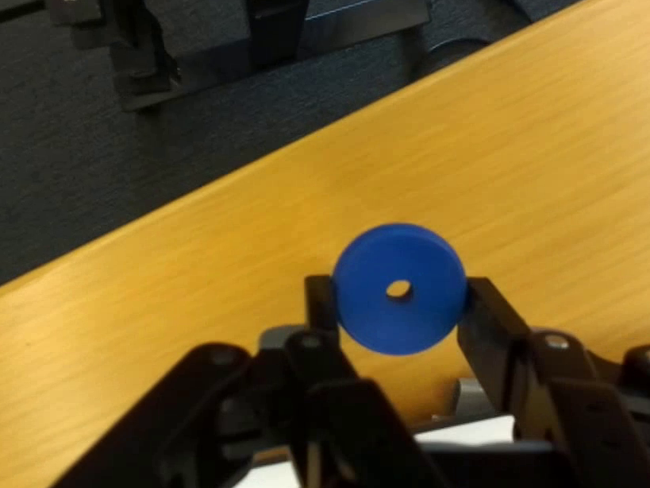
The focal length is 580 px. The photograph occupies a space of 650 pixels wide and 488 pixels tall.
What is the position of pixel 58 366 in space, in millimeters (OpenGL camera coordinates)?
(-96, -44, -206)

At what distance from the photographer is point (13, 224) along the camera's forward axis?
1170mm

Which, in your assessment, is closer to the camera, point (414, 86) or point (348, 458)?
point (348, 458)

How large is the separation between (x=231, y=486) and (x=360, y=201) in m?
0.115

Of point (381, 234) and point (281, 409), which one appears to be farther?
point (381, 234)

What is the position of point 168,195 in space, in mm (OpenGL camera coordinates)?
(-323, 101, -1183)

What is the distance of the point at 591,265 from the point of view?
0.220 m

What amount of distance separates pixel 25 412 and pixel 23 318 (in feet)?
0.116

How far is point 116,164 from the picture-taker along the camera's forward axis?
116.6 centimetres

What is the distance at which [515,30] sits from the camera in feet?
3.869

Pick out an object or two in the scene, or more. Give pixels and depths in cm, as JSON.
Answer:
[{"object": "blue disc", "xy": [402, 328], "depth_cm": 16.2}]

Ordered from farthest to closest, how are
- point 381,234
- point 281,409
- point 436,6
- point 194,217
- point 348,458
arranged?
point 436,6 > point 194,217 > point 381,234 > point 281,409 > point 348,458

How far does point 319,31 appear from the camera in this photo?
43.62 inches

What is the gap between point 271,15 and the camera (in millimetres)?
723

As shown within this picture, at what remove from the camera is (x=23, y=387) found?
20.6 cm

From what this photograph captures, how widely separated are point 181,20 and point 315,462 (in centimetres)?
115.6

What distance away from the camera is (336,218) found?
207 millimetres

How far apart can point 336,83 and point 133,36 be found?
930 mm
